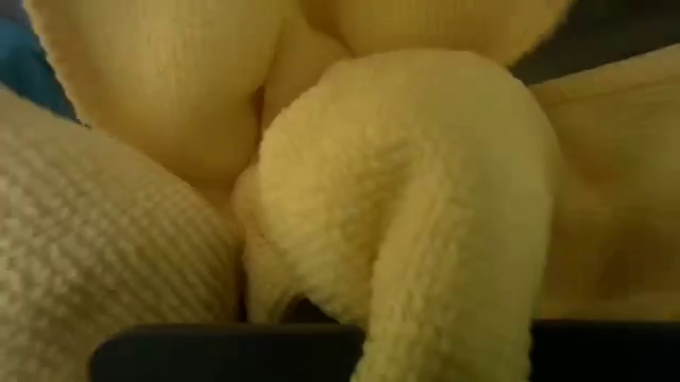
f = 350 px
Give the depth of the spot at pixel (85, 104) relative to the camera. Measured from the camera, the spot at pixel (85, 104) is 8.5 cm away.
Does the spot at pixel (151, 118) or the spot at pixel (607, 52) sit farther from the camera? Between the spot at pixel (151, 118) and the spot at pixel (607, 52), the more distant from the lens is the spot at pixel (607, 52).
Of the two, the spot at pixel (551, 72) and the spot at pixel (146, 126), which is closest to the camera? Between the spot at pixel (551, 72) and the spot at pixel (146, 126), the lens is nearest to the spot at pixel (146, 126).
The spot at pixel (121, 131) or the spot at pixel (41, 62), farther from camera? Ranking the spot at pixel (121, 131) and the spot at pixel (41, 62) by depth, the farther comes out as the spot at pixel (41, 62).
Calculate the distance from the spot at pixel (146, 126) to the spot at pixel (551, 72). The spot at pixel (146, 126) and the spot at pixel (551, 72) are 15.3 cm apart.
